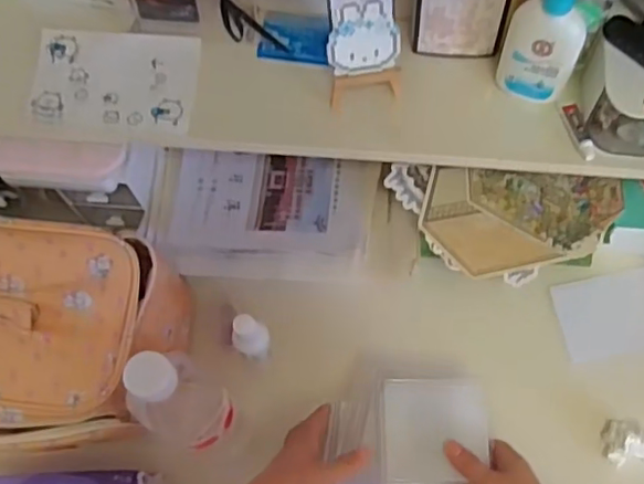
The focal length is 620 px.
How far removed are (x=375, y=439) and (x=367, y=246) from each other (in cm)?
20.5

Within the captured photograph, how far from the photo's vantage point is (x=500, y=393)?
60.7 centimetres

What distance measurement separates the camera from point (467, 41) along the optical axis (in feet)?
1.94

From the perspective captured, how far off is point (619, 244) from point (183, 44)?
0.48 metres

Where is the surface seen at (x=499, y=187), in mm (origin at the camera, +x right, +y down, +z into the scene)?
(182, -52, 633)

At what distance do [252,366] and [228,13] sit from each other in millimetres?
319

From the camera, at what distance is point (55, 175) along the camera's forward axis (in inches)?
24.33

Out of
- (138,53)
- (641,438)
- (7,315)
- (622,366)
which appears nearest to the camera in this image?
(7,315)

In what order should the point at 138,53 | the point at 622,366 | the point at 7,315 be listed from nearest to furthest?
the point at 7,315 < the point at 138,53 < the point at 622,366

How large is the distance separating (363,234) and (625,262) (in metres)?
0.29

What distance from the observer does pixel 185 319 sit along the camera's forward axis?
2.127ft

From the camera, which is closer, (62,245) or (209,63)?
(62,245)

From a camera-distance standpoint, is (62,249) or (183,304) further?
(183,304)

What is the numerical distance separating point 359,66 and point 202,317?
29.2 cm

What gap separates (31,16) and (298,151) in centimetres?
27.8

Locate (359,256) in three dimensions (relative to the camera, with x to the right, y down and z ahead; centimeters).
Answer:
(4.0, 1.9, 63.9)

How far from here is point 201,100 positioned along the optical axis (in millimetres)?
600

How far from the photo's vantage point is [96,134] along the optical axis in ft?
1.99

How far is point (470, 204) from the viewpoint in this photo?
62.1 centimetres

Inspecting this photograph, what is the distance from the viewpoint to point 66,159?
0.61 m

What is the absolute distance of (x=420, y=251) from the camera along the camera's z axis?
0.63 m

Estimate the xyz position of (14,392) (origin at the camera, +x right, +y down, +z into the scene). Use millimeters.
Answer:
(-237, 121, 494)

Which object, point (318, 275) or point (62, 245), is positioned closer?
point (62, 245)
